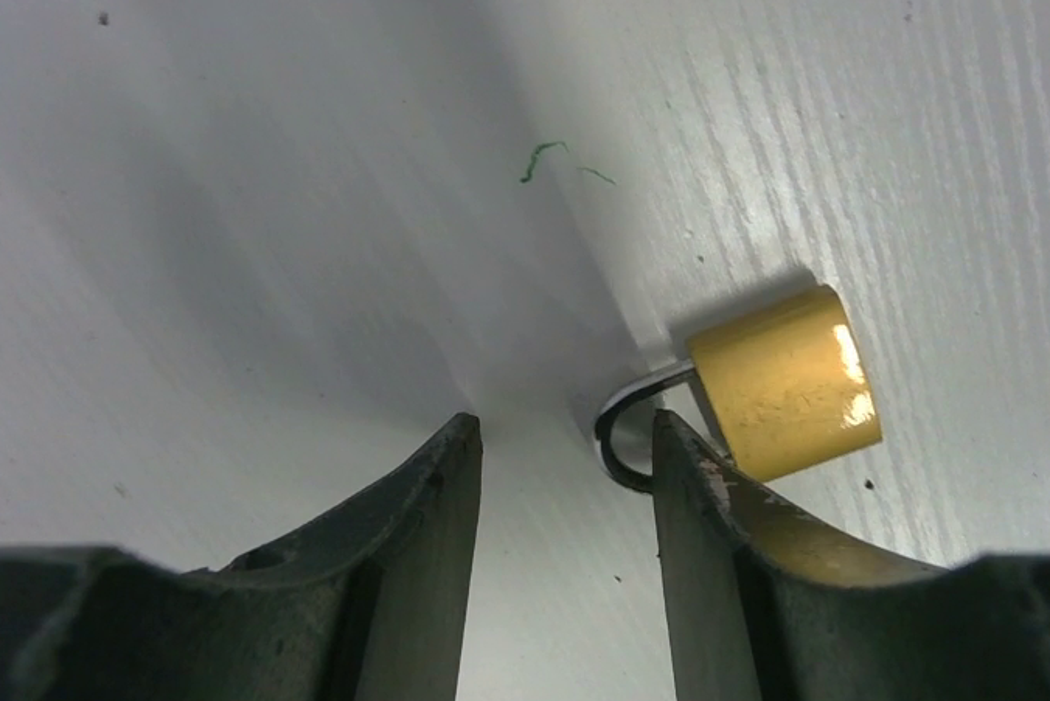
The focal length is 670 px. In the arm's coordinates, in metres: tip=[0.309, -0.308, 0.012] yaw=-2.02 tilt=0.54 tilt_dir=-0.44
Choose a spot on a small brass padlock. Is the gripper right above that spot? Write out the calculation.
Small brass padlock: at (775, 361)
Where the gripper would land: (565, 421)
Error right in the image ≈ 0.042 m
Error up in the image ≈ 0.018 m
Image right, in the arm's axes = (cos(yaw), sin(yaw)) = (cos(-2.02), sin(-2.02)) = (-0.434, -0.901)
Image up, in the arm's axes = (-sin(yaw), cos(yaw)) = (0.901, -0.434)
Move = error right × image right + error up × image up = 0.042 × (-0.434, -0.901) + 0.018 × (0.901, -0.434) = (-0.002, -0.046) m
Target = tip + move = (0.309, -0.308) + (-0.002, -0.046) = (0.307, -0.354) m
Length of the move = √((-0.002)² + (-0.046)²) = 0.046 m
Lined up (within 0.02 m)? 0.046 ≥ 0.02, so no
